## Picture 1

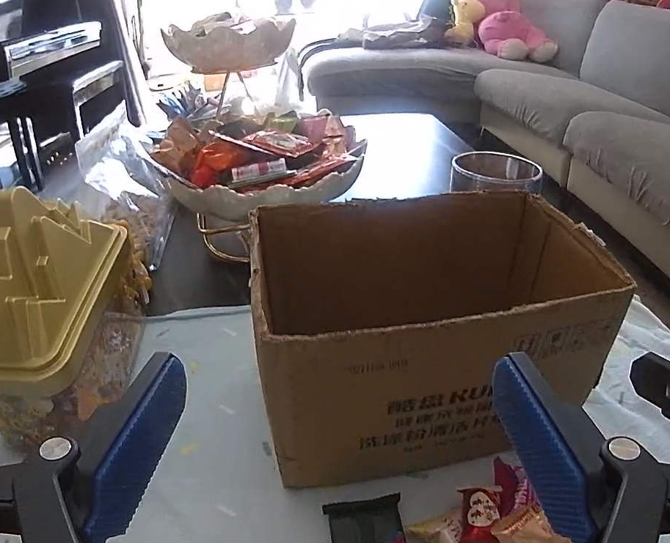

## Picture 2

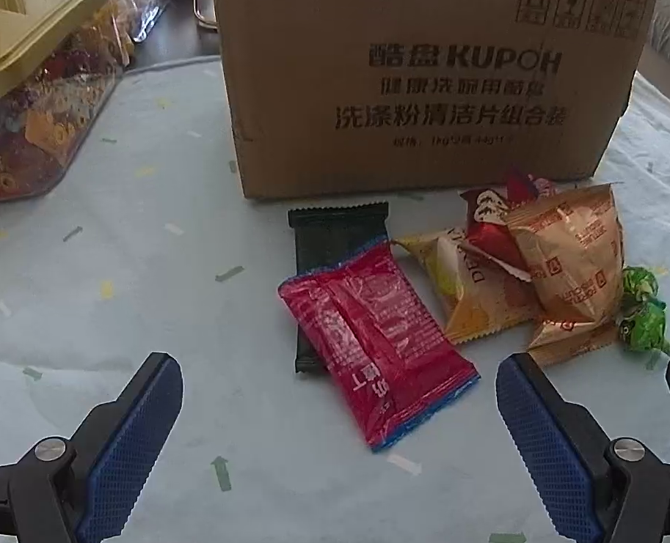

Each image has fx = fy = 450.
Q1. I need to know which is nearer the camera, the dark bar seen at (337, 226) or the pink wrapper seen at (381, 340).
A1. The pink wrapper

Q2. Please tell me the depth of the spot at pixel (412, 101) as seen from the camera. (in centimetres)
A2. Approximately 20.9 cm

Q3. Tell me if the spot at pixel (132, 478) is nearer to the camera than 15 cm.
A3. Yes

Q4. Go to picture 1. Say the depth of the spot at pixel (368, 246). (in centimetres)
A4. Approximately 35.3 cm

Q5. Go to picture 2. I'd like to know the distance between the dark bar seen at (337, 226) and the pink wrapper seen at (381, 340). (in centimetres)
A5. Approximately 7.3 cm

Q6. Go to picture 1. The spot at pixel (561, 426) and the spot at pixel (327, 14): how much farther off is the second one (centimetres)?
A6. Approximately 353.8 cm

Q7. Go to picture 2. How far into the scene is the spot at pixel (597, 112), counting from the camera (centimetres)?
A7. Approximately 22.0 cm

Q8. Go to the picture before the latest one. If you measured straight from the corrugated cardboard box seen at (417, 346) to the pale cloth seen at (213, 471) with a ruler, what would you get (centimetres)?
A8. Approximately 19.2 cm

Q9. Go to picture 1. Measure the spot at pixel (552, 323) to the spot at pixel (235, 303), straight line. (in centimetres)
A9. Approximately 33.4 cm

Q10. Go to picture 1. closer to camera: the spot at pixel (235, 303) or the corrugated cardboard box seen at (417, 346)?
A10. The corrugated cardboard box seen at (417, 346)

